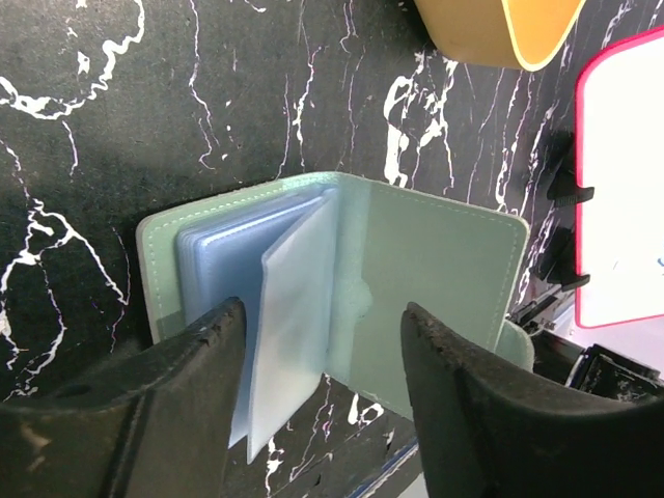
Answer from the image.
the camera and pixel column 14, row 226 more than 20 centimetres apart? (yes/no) no
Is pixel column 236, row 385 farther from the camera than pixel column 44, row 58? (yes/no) yes
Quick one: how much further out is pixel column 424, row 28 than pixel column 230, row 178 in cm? 4.7 centimetres
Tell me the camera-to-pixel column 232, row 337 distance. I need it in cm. 12.8 centimetres
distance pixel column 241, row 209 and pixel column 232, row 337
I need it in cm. 4.7 centimetres
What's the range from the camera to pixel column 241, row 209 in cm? 15.3 centimetres
